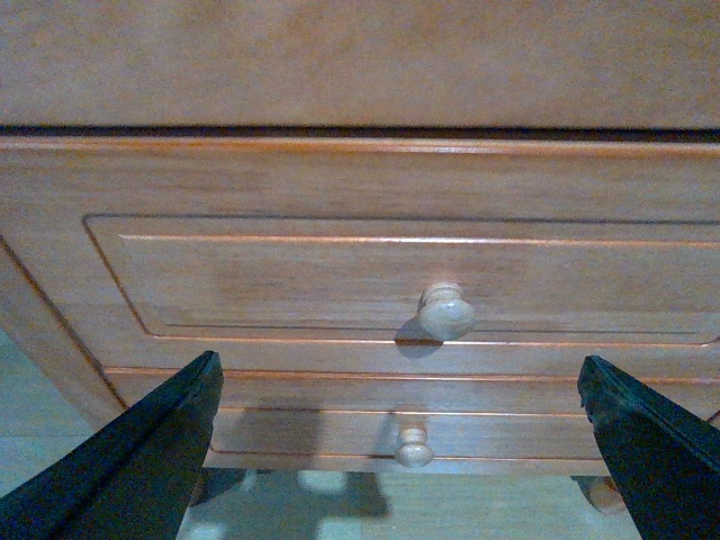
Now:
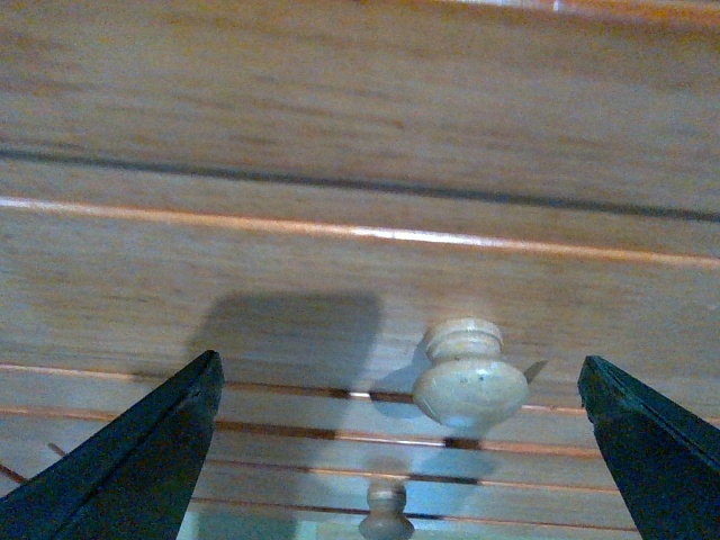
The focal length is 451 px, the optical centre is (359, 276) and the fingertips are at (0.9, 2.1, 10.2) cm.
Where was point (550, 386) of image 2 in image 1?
[501, 324]
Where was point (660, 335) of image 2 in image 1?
[547, 285]
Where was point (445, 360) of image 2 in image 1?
[430, 302]
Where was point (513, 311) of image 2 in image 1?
[466, 276]
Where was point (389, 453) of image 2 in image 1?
[410, 389]
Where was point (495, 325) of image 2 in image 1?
[458, 284]
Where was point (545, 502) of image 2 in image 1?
[528, 431]
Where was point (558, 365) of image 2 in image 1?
[499, 308]
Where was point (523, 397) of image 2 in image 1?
[473, 317]
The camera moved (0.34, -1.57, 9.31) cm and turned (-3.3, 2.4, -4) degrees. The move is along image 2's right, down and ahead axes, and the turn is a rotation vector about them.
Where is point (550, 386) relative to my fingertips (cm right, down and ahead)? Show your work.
Match in image 1: (501, 324)
Lens distortion: small
Without the rotation = (501, 324) rotated by (3.3, -2.4, 4) degrees = (477, 306)
Shift in y = 306 − 386 = -80 px
Pixels from centre = 306 − 276 = 30 px
Depth = (focal length × move down − pixels from centre × move ahead) / shift = (451 × (-1.57) − 30 × 9.31) / (-80) = (-708.07 − 279.3) / (-80) = -987.37 / (-80) = 12.3 cm
Right of the camera = (x − centre x) × depth / focal length = (550 − 359) × 12.3 / 451 = 5.2 cm
Down from the camera = (y − centre y) × depth / focal length = (386 − 276) × 12.3 / 451 = 3.0 cm
Offset = (right, down, depth) − fingertips = (5.2, 3.0, 12.3) − (0.9, 2.1, 10.2) = (4.3, 0.9, 2.1) cm
Between the fingers? maybe
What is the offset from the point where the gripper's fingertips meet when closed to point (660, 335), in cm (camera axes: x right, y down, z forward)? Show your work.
Match in image 1: (547, 285)
Lens distortion: small
Without the rotation = (547, 285) rotated by (3.3, -2.4, 4) degrees = (525, 271)
Shift in x = 525 − 660 = -135 px
Pixels from centre = 525 − 359 = 166 px
Depth = (focal length × move right − pixels from centre × move ahead) / shift = (451 × 0.34 − 166 × 9.31) / (-135) = (153.34 − 1545.46) / (-135) = -1392.12 / (-135) = 10.3 cm
Right of the camera = (x − centre x) × depth / focal length = (660 − 359) × 10.3 / 451 = 6.9 cm
Down from the camera = (y − centre y) × depth / focal length = (335 − 276) × 10.3 / 451 = 1.3 cm
Offset = (right, down, depth) − fingertips = (6.9, 1.3, 10.3) − (0.9, 2.1, 10.2) = (6.0, -0.8, 0.1) cm
Between the fingers? no
